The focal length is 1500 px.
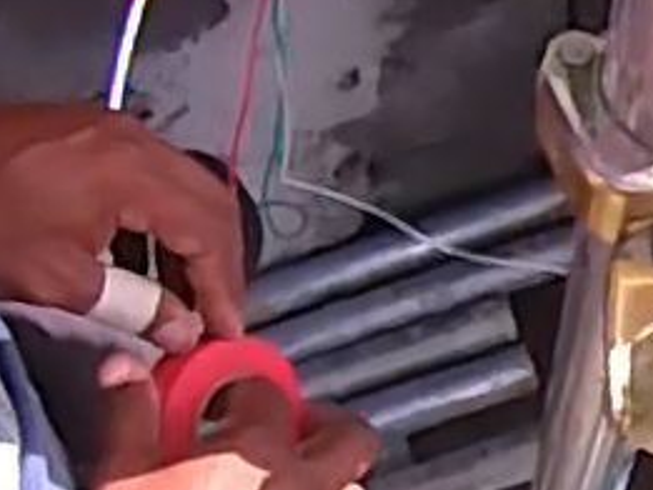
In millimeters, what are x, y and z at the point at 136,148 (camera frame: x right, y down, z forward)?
(-70, -36, 566)

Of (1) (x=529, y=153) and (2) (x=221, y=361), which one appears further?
(1) (x=529, y=153)

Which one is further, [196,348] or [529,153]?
[529,153]

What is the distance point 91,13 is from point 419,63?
30.8cm

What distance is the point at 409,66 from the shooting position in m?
1.291

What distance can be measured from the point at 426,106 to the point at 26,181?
0.878 meters

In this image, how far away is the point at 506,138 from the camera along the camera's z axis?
146.6 centimetres

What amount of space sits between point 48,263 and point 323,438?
12.7 cm

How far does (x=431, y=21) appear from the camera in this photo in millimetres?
1248

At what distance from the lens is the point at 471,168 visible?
59.23 inches

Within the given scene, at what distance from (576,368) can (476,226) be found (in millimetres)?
179

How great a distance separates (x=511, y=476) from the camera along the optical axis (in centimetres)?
141.6

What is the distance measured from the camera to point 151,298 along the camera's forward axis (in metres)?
0.585

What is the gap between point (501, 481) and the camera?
4.648ft

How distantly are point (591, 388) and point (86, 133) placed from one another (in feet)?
3.094

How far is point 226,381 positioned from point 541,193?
94.2cm

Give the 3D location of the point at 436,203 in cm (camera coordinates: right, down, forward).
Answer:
(11.3, -4.2, 153.7)

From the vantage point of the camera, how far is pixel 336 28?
122.7cm

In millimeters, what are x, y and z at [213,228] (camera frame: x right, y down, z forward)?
(-43, -6, 577)

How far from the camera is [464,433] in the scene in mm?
1453
